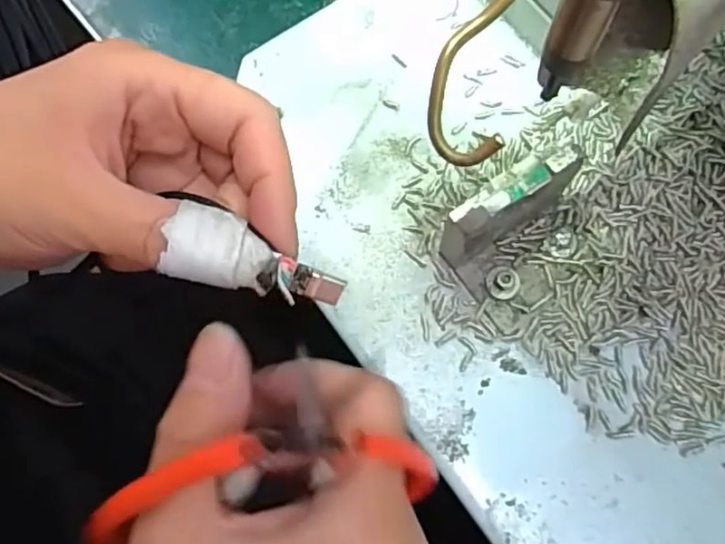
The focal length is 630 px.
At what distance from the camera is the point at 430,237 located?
236 millimetres

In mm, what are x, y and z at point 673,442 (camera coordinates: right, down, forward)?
(108, 59, 212)

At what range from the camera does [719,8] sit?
13.1 cm

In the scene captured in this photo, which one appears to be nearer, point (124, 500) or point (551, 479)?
point (124, 500)

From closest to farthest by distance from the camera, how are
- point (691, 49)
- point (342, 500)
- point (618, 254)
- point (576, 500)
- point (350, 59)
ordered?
point (691, 49) < point (342, 500) < point (576, 500) < point (618, 254) < point (350, 59)

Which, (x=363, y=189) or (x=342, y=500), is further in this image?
(x=363, y=189)

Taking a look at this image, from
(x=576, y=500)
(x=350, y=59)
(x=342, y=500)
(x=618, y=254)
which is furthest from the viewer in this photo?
(x=350, y=59)

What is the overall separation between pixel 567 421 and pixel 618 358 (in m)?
0.029

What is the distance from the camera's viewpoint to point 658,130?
24.4 centimetres

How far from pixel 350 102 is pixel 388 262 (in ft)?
0.227

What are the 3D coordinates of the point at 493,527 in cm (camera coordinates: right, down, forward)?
(4.4, 8.5, 20.6)

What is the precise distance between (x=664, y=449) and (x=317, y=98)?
0.607 feet

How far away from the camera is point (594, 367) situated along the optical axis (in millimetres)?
220

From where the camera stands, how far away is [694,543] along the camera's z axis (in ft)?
0.665

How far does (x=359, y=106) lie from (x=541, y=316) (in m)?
0.110

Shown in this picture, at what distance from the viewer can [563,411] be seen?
21.7 cm

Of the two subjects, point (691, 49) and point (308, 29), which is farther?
point (308, 29)

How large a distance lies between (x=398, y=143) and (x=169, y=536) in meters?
0.160

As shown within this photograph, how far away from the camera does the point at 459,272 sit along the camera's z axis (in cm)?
23.1

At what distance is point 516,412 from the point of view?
0.217 meters

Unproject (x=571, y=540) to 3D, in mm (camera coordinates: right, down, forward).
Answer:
(69, 89, 204)

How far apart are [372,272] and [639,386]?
0.342 ft

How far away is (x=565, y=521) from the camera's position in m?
0.206
